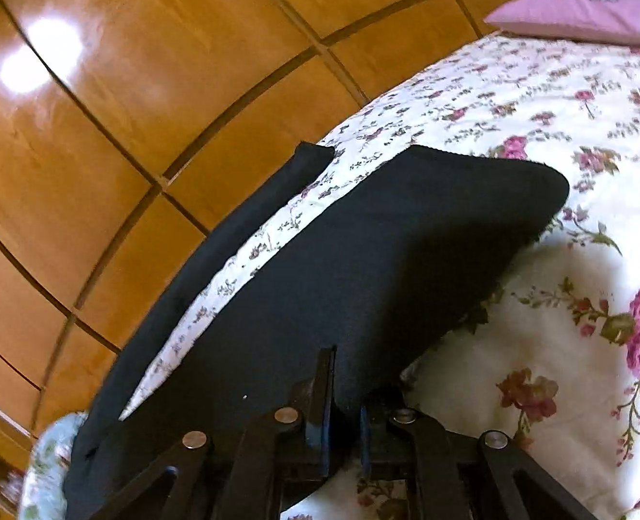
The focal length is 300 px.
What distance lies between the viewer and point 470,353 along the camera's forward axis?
8.7 centimetres

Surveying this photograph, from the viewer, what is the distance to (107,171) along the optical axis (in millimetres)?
428

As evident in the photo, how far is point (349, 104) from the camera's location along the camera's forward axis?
19.89 inches

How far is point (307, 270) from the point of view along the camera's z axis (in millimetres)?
170

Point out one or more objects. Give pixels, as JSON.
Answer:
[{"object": "floral bed", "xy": [586, 146]}]

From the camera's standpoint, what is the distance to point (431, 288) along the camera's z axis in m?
0.105

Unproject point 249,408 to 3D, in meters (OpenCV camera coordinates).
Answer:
(-0.038, 0.076, 0.137)

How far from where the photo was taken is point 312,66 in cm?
45.8

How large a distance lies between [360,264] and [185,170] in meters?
0.458

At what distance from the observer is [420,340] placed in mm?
96

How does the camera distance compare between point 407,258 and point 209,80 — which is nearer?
point 407,258

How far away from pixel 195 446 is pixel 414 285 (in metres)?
0.094

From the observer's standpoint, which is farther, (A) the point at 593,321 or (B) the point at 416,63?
(B) the point at 416,63

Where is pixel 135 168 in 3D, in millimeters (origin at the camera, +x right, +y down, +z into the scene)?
(-337, -169, 446)

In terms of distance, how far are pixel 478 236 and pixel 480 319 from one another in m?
0.032

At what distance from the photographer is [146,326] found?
1.206 feet

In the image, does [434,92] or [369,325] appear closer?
[369,325]

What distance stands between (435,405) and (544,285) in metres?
0.057
